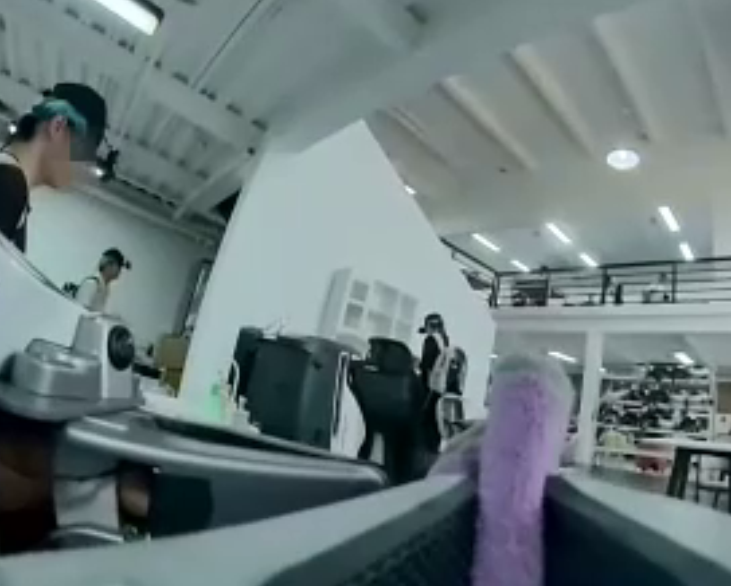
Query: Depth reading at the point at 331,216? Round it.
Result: 4.0 m.
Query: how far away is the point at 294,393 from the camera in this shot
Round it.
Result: 2.8 m.
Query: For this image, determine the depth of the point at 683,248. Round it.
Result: 5.3 m.
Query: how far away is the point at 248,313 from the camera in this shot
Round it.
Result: 3.3 m.
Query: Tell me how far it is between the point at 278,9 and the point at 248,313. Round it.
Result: 2.1 m.
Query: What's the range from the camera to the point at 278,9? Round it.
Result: 2.1 m.
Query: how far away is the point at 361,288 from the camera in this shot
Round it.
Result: 4.4 m.
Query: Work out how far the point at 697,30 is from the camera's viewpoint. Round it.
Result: 3.2 m.
